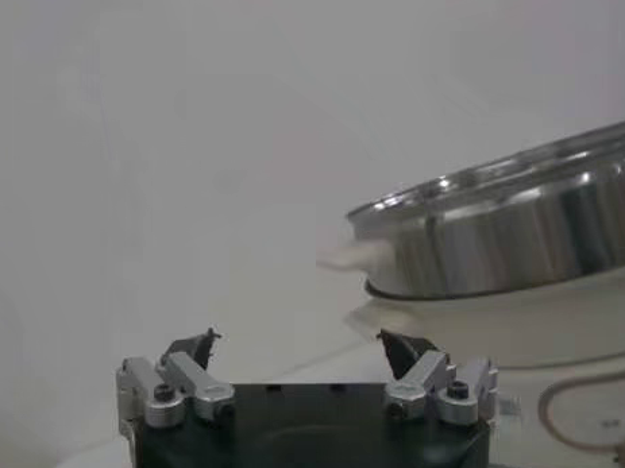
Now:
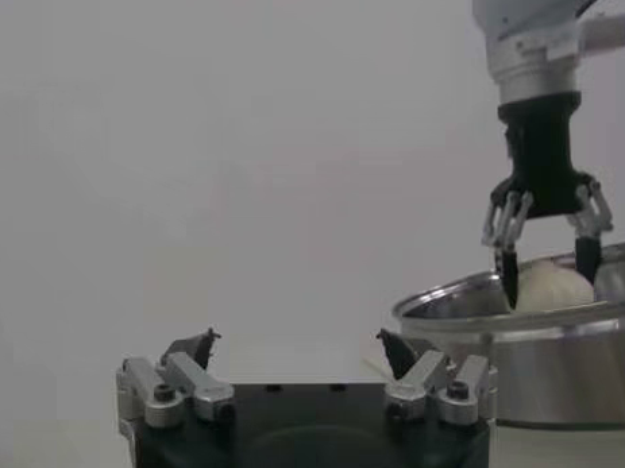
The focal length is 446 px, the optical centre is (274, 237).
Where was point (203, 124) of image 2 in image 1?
[148, 48]
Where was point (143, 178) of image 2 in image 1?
[90, 108]
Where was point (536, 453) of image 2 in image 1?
[474, 320]
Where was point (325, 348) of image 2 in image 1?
[288, 269]
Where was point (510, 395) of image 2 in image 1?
[451, 270]
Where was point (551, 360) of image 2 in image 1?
[485, 232]
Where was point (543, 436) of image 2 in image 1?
[479, 303]
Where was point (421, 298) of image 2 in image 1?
[374, 206]
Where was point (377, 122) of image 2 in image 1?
[327, 39]
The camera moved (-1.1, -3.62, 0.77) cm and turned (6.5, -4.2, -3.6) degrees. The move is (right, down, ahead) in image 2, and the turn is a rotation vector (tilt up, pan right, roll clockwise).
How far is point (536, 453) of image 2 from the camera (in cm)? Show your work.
In image 1: (474, 320)
Lens distortion: small
Without the rotation = (474, 320) rotated by (-6.5, 4.2, 3.6) degrees = (514, 392)
Shift in y = 392 - 453 = -61 px
Pixels from centre = 392 - 237 = 155 px
Depth = (focal length * move down - pixels from centre * move ahead) / shift = (446 * (-3.62) - 155 * 0.77) / (-61) = (-1614.52 - 119.35) / (-61) = -1733.87 / (-61) = 28.4 cm
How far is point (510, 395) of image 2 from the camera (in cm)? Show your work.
In image 1: (451, 270)
Lens distortion: small
Without the rotation = (451, 270) rotated by (-6.5, 4.2, 3.6) degrees = (489, 336)
Shift in y = 336 - 395 = -59 px
Pixels from centre = 336 - 237 = 99 px
Depth = (focal length * move down - pixels from centre * move ahead) / shift = (446 * (-3.62) - 99 * 0.77) / (-59) = (-1614.52 - 76.23) / (-59) = -1690.75 / (-59) = 28.7 cm
